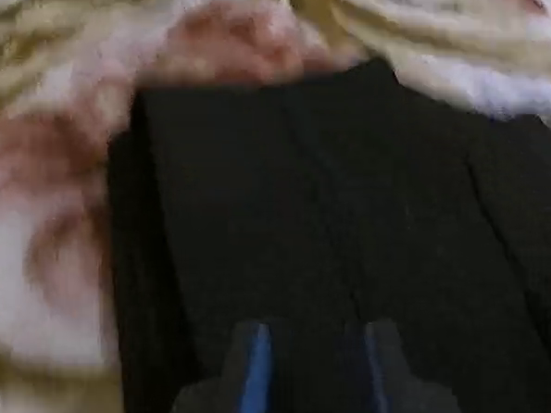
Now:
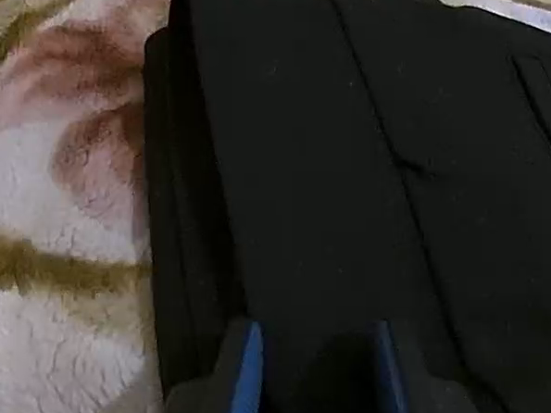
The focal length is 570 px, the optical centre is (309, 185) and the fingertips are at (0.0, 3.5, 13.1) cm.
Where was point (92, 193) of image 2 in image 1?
[63, 298]
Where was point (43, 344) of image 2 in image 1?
out of view
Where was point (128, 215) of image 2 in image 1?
[96, 322]
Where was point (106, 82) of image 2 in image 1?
[74, 176]
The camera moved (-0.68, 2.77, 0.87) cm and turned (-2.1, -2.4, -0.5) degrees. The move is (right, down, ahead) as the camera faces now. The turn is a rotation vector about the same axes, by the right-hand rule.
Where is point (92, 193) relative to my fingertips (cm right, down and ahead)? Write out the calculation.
Same point in image 1: (63, 298)
Lens distortion: too large to triangulate
Estimated depth ≈ 17.1 cm
Right of the camera ≈ -6.9 cm
Down from the camera ≈ 0.3 cm
From the fingertips = (right, down, depth) − fingertips = (-6.9, 0.3, 17.1) − (0.0, 3.5, 13.1) = (-6.9, -3.2, 4.0) cm
Between the fingers? no
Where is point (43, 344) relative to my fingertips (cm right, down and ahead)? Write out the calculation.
Same point in image 1: out of view, so can't triangulate
Estimated depth ≈ 13.1 cm
Right of the camera ≈ -6.8 cm
Down from the camera ≈ 4.1 cm
From the fingertips = (right, down, depth) − fingertips = (-6.8, 4.1, 13.1) − (0.0, 3.5, 13.1) = (-6.8, 0.6, 0.0) cm
Between the fingers? no
